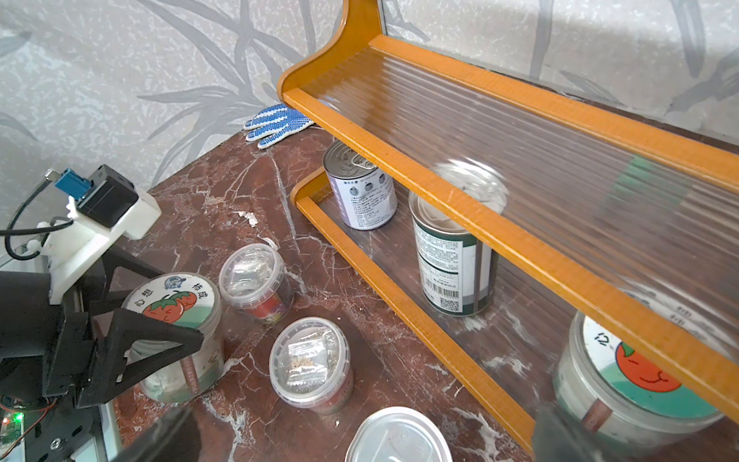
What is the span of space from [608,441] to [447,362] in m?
0.122

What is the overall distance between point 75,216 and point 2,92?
1.482 feet

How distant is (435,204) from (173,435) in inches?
8.11

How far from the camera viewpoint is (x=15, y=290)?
0.811 feet

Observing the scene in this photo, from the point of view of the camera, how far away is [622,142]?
254mm

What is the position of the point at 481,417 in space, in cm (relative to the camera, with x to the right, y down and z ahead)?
(9.6, 14.9, 31.2)

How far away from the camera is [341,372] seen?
0.296 meters

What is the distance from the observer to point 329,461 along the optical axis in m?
0.316

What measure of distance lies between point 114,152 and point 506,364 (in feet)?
2.288

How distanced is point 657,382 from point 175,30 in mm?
750

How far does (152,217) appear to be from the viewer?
0.273 metres

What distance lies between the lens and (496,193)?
0.256 metres

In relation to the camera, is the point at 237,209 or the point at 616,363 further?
the point at 237,209

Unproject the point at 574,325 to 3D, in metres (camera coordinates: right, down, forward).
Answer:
(0.138, 0.059, 0.243)

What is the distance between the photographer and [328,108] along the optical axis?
356 mm

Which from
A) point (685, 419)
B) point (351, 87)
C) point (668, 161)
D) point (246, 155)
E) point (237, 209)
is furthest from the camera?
point (246, 155)

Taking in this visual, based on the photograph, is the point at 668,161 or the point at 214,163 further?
the point at 214,163

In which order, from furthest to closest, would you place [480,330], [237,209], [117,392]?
1. [237,209]
2. [480,330]
3. [117,392]

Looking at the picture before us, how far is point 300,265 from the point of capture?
0.451 m

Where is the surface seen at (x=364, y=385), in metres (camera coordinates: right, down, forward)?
(-0.005, 0.139, 0.349)

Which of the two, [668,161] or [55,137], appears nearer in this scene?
[668,161]

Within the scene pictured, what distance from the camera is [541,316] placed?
13.77 inches

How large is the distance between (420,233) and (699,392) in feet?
0.584
